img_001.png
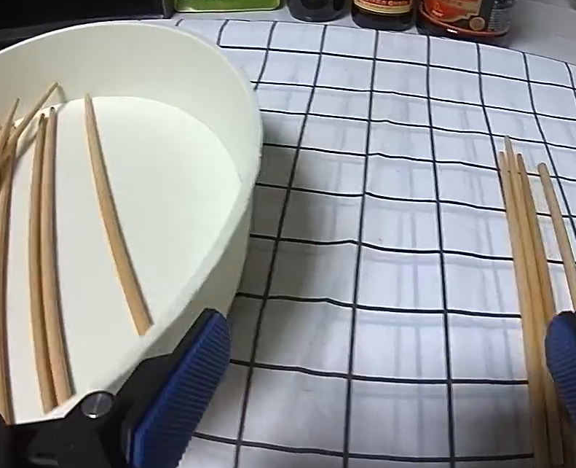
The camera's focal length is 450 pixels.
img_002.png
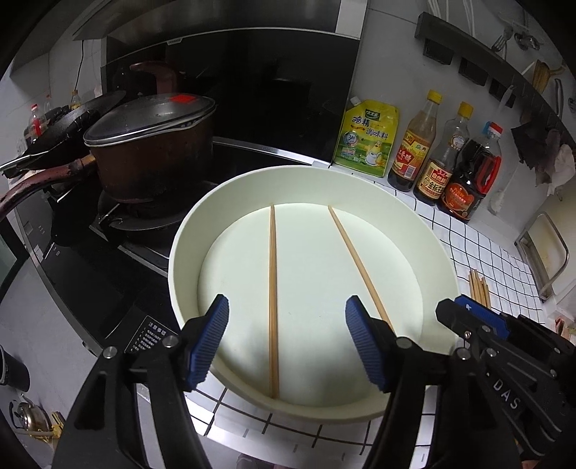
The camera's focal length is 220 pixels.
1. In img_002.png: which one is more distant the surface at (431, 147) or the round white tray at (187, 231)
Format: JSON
{"value": "surface at (431, 147)"}
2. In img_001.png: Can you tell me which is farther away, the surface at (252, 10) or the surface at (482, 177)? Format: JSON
{"value": "surface at (252, 10)"}
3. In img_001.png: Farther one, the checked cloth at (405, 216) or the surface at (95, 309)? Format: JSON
{"value": "checked cloth at (405, 216)"}
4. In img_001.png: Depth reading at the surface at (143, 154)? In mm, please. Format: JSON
{"value_mm": 270}
